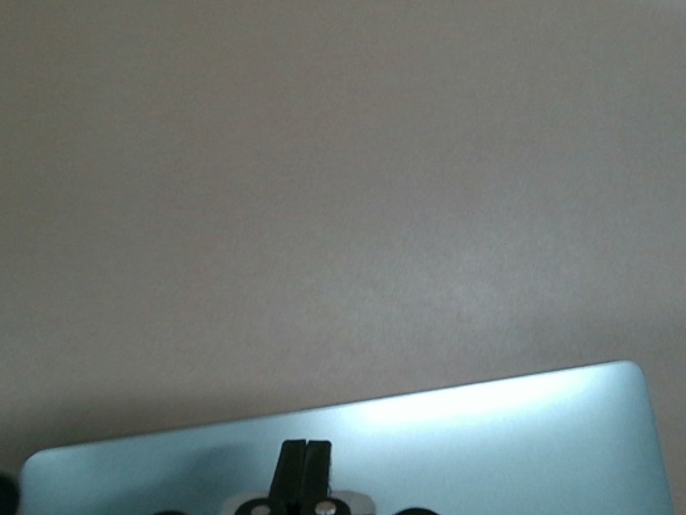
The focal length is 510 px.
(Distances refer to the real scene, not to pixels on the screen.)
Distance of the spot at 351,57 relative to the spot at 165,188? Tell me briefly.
About 4.9 inches.
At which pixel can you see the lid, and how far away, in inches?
507,457, 9.8 inches
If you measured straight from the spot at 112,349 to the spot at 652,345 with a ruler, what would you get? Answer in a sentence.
My estimate is 11.0 inches.
